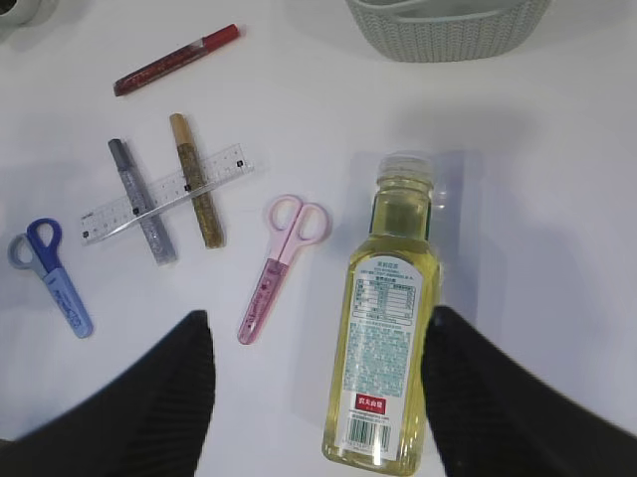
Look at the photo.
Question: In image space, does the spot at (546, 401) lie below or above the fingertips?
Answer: Below.

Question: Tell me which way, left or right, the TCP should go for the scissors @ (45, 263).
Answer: left

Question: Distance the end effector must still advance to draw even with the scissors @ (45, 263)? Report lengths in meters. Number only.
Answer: 0.289

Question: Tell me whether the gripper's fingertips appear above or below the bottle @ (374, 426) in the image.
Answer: Above.

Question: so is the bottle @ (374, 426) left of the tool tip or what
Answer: No.

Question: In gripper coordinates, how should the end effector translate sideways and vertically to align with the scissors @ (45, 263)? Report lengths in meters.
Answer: left 0.235, then down 0.143

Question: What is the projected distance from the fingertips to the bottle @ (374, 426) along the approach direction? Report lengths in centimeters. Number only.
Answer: 11.1

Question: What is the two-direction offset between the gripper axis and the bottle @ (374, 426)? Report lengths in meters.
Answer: right 0.036, then down 0.156

